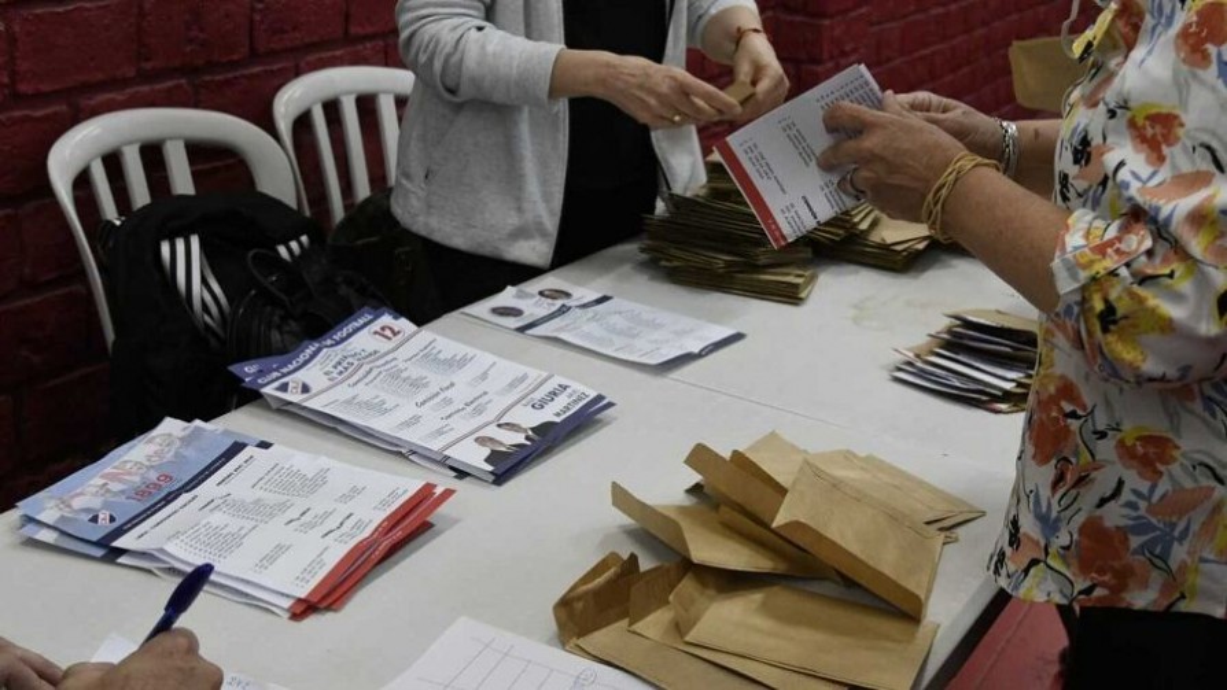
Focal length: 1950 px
[INFO] the blue pen seen at (181, 598) depth from viewpoint: 4.5 ft
[INFO] measured depth of the brown paper envelope seen at (714, 538): 5.3 ft
[INFO] the black backpack seen at (212, 299) distance from the pile of brown envelopes seen at (726, 251): 2.0 ft
[INFO] depth at the point at (972, 402): 6.5 ft
[INFO] measured depth of the gold bangle bracelet seen at (947, 188): 5.1 ft
[INFO] the black backpack seen at (212, 299) z-depth: 6.9 ft
[INFO] nearer to lens (the point at (390, 369) / the point at (107, 28)): the point at (390, 369)
[INFO] distance between the blue pen seen at (181, 598) and the gold bangle bracelet seen at (947, 188): 2.2 ft
